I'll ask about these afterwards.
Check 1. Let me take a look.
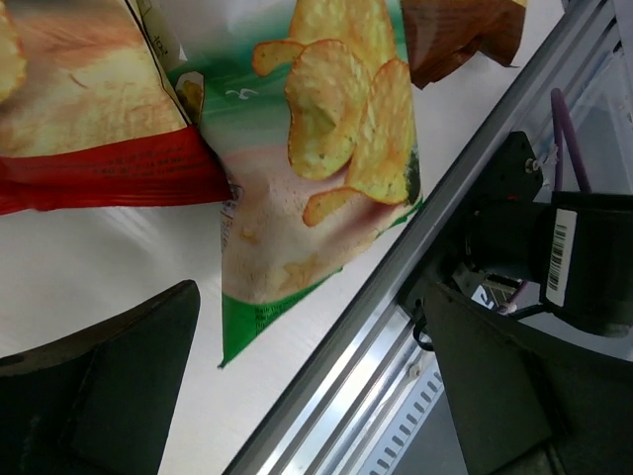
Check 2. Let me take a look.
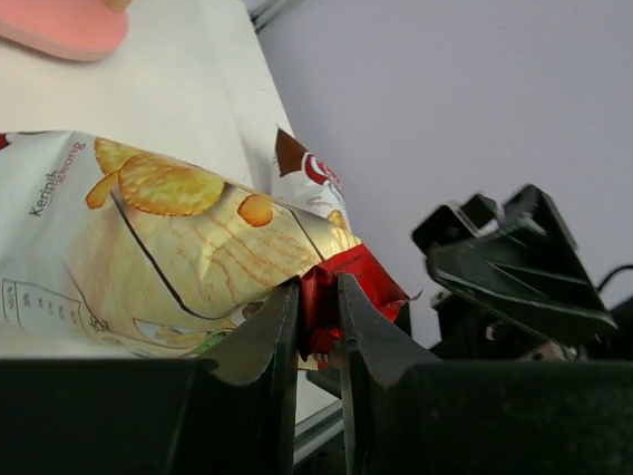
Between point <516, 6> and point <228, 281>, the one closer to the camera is point <228, 281>.
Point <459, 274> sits 6.4 inches from the camera.
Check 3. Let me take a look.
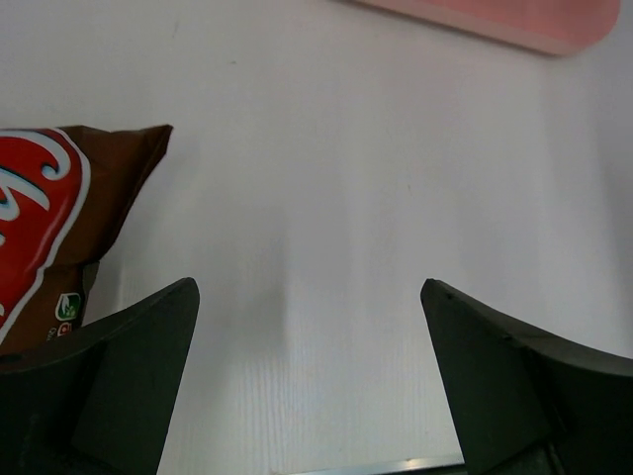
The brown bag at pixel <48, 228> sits 6.9 inches from the camera.
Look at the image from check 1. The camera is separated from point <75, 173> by 5.5 inches.
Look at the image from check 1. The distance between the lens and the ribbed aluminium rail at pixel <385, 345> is 12.1 inches.
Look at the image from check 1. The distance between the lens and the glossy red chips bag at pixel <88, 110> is 5.1 inches.
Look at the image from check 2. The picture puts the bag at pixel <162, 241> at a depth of 5.9 inches.
